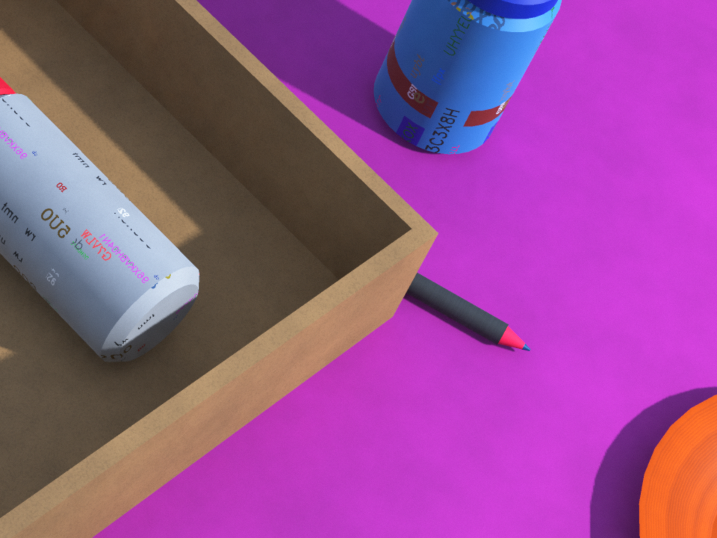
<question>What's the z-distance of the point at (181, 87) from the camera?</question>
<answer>1097 millimeters</answer>
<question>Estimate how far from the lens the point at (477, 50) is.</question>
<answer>1084 millimeters</answer>
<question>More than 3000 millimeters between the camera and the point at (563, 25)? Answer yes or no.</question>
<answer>no</answer>
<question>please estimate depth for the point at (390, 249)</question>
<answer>1010 millimeters</answer>
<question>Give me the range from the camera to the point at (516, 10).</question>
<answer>1064 millimeters</answer>
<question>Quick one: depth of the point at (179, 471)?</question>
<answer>989 millimeters</answer>
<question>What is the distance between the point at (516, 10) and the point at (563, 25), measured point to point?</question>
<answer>191 millimeters</answer>
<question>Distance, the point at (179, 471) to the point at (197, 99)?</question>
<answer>213 millimeters</answer>
